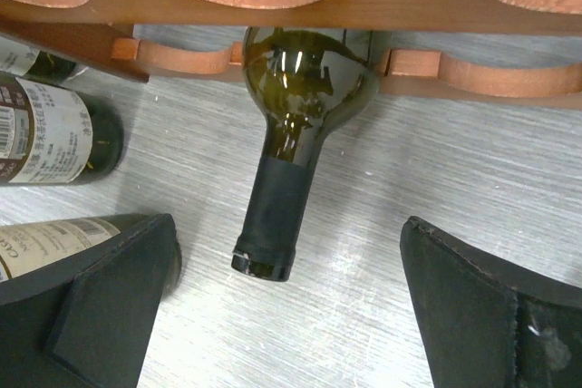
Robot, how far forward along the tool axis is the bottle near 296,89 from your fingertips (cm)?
6.8
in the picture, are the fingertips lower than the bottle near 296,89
yes
